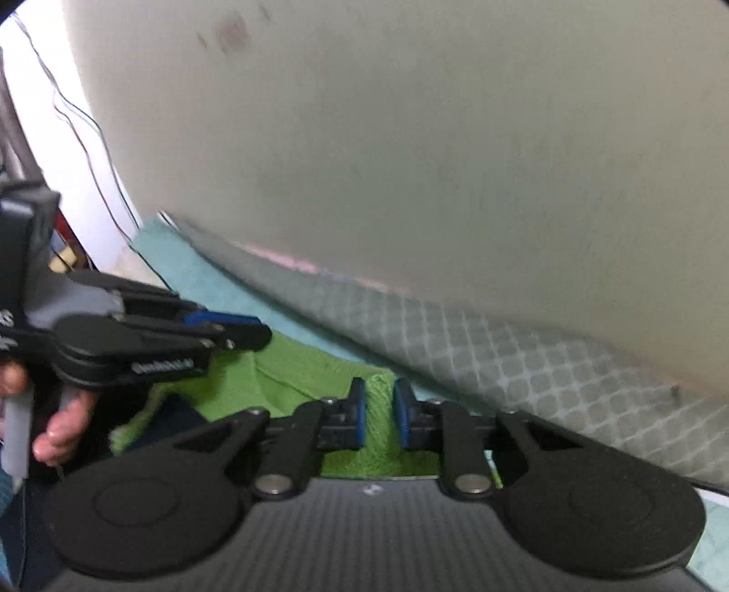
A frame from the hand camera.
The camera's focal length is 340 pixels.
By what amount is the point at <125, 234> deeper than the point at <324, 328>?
Around 34.3 cm deeper.
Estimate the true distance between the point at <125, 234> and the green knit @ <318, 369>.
67.5 cm
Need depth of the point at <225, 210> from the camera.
31.9 cm from the camera.
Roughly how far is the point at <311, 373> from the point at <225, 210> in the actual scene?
Around 22.7 cm, point to point.
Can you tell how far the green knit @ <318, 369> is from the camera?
I'd say 18.9 cm.
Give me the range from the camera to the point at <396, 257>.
22.8 cm, roughly.
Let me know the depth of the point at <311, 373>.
Maybe 18.9 cm.
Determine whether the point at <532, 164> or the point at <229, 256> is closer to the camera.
The point at <532, 164> is closer to the camera.
